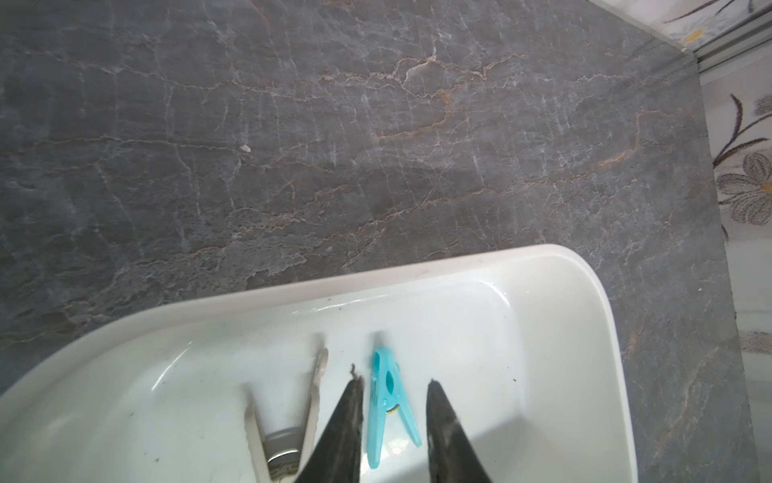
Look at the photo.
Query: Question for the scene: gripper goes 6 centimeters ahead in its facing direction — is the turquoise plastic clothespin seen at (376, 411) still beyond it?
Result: nope
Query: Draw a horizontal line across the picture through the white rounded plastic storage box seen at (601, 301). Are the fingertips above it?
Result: nope
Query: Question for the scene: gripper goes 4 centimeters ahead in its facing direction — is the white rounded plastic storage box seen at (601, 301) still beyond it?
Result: yep
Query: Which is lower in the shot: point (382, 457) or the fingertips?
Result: point (382, 457)
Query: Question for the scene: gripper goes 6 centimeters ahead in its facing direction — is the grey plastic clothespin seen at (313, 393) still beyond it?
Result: nope
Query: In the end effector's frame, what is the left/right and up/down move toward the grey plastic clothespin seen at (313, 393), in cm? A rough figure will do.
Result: left: 4 centimeters / down: 4 centimeters
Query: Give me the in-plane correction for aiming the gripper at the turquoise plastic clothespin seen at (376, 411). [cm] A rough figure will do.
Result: left: 1 centimeter / down: 5 centimeters
